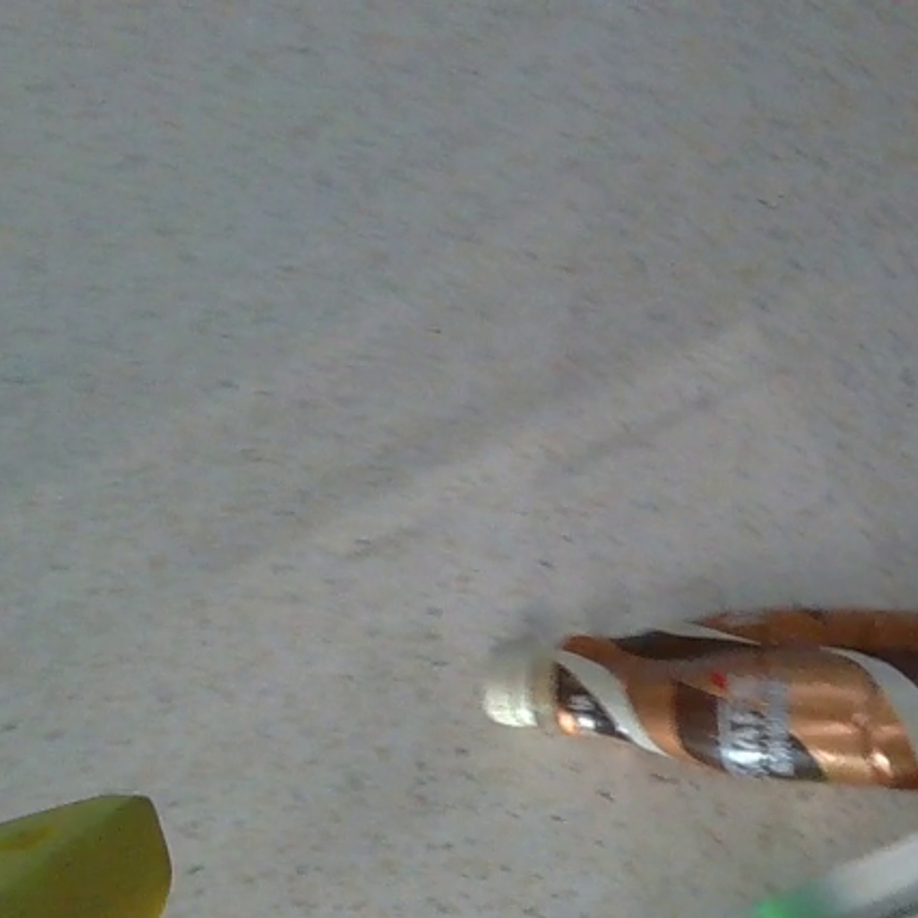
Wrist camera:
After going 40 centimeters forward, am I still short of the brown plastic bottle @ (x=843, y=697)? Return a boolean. False
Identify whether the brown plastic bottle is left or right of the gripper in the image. Right.
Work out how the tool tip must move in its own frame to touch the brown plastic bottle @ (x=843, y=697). 8.4 centimeters right, 9.1 centimeters down and 14.2 centimeters forward.
